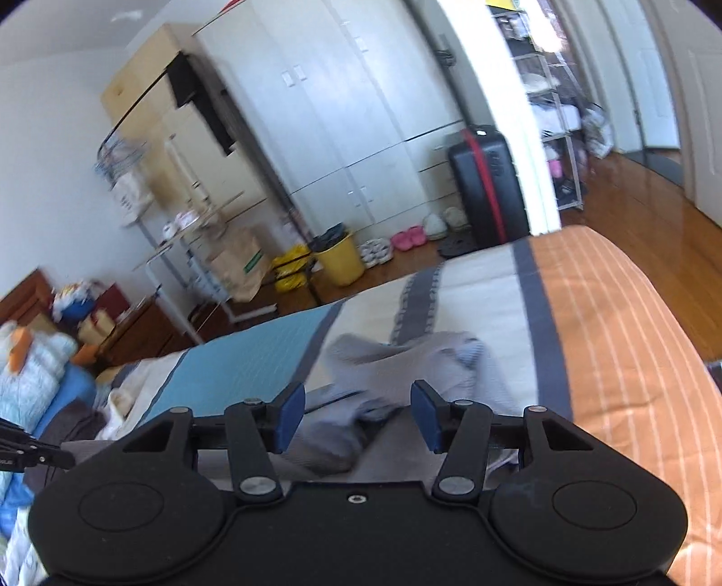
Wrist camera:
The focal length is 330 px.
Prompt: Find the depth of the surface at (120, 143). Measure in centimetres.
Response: From the lens, the surface at (120, 143) is about 155 cm away.

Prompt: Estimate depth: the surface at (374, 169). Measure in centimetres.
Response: The surface at (374, 169) lies at roughly 164 cm from the camera.

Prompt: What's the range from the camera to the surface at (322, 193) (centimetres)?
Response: From where the picture was taken, the surface at (322, 193) is about 174 cm away.

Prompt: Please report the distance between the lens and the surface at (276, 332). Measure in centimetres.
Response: From the viewpoint of this photo, the surface at (276, 332) is 60 cm away.

